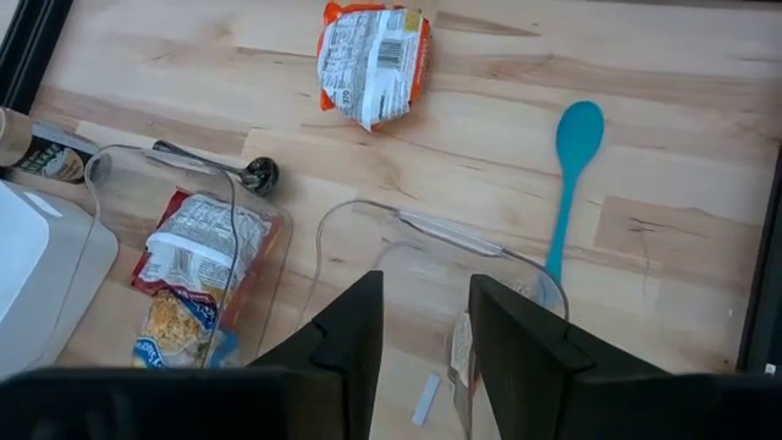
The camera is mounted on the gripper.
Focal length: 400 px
Question: Am I to the right of the teal spoon at (582, 124), meaning I should slide left?
Answer: No

Question: What is the Euclidean distance from the gripper fingertips to the orange packet at (375, 37), in cm? Leave out the unit.
Answer: 33.1

Question: Along the approach direction, how far is the teal spoon at (582, 124) past the fingertips, in cm? Leave out the unit.
Answer: 24.4

